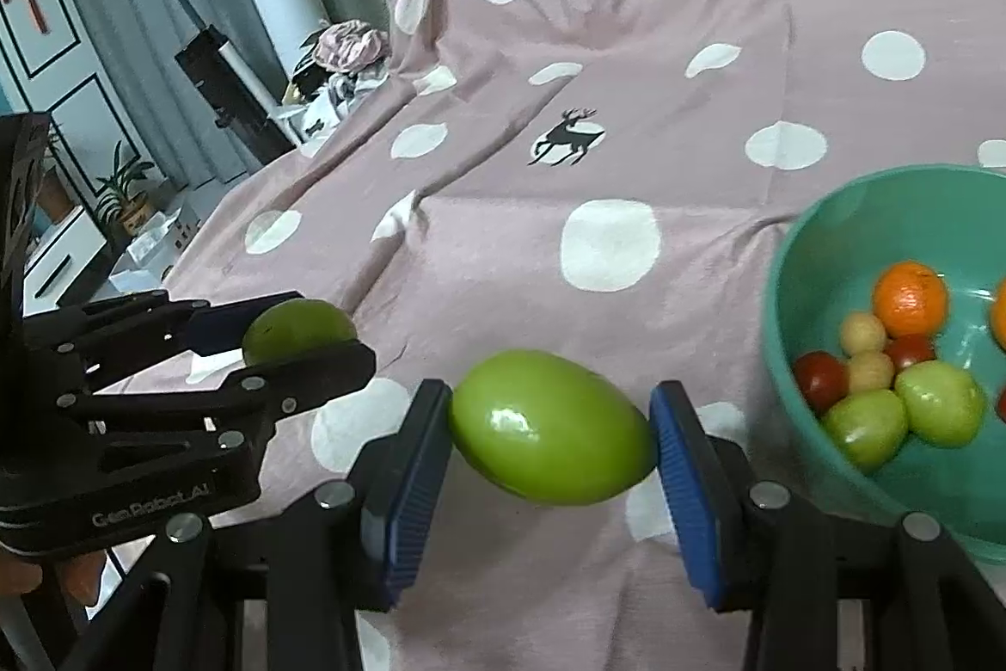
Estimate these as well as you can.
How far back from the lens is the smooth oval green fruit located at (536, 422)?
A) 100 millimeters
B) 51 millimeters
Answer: A
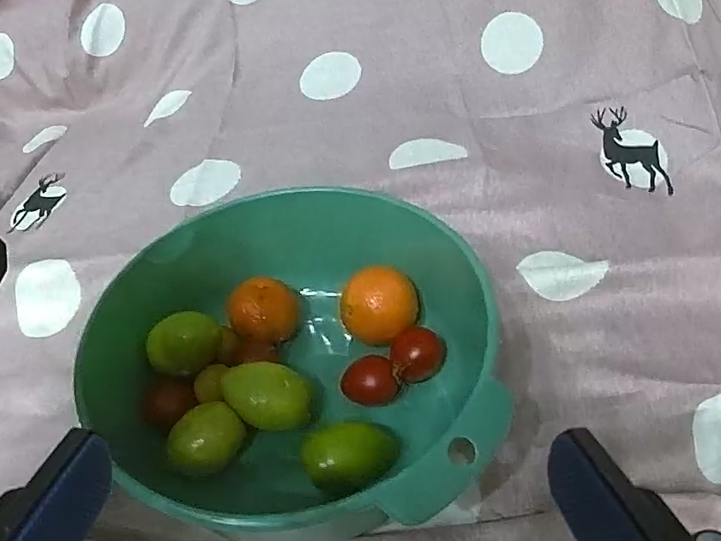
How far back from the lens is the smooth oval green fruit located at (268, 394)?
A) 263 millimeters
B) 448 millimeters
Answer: A
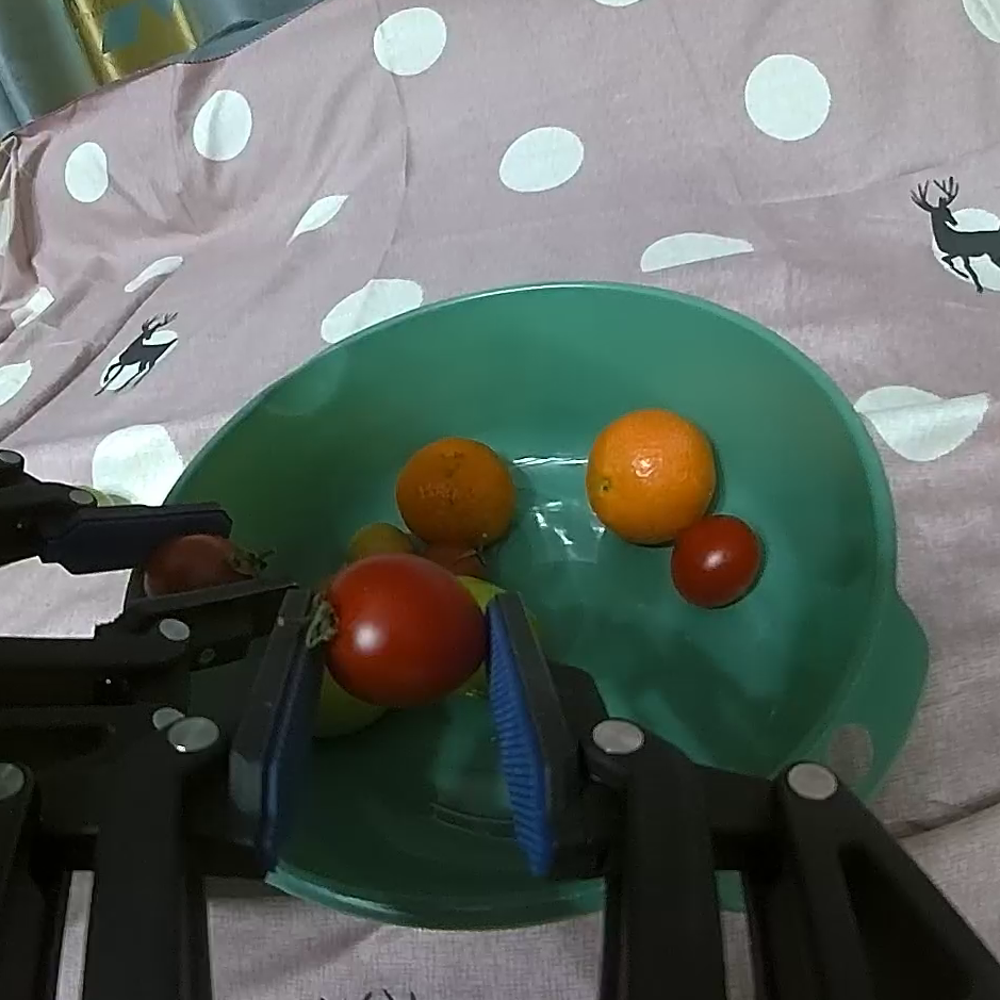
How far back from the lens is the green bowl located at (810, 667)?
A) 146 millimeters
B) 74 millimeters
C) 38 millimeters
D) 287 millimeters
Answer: A
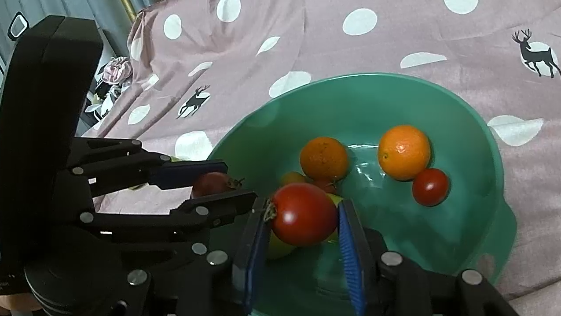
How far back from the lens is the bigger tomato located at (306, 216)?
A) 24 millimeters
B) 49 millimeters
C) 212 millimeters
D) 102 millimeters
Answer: D
